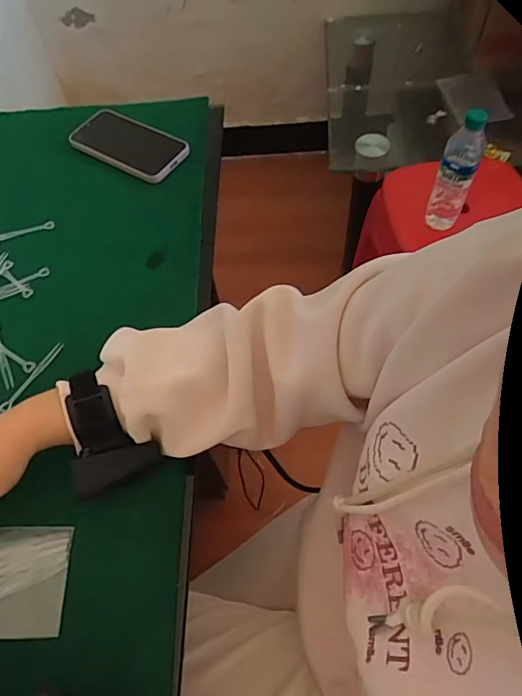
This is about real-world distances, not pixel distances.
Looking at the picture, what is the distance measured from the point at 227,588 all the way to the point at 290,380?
0.374 metres

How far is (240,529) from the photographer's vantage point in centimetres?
99.4

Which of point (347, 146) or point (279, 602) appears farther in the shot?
point (347, 146)

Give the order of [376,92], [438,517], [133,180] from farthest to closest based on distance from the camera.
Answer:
[376,92] > [133,180] > [438,517]

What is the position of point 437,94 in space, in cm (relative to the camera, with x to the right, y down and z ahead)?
(41.4, -59.7, 117.3)

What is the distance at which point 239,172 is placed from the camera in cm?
163.2

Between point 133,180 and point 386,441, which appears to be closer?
point 386,441

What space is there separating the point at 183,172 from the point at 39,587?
0.487m

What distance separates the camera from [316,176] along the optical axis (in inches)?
66.82

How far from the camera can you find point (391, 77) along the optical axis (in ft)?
4.250

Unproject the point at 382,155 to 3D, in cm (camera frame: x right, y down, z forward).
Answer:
(26.2, -41.4, 107.7)

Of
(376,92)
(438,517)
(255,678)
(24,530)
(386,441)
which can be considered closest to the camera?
(438,517)

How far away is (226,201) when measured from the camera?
1.574 meters

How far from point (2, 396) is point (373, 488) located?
14.30 inches

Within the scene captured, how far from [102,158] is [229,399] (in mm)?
414

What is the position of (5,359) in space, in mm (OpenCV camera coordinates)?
(-260, 11, 508)

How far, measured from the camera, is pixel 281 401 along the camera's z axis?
406mm

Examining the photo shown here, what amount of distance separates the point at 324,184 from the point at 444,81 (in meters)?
0.589

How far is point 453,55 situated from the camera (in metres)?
1.316

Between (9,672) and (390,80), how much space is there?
1431 millimetres

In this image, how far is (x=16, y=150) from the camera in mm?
642

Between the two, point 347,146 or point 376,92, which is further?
point 347,146

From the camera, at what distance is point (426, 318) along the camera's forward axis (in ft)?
0.987
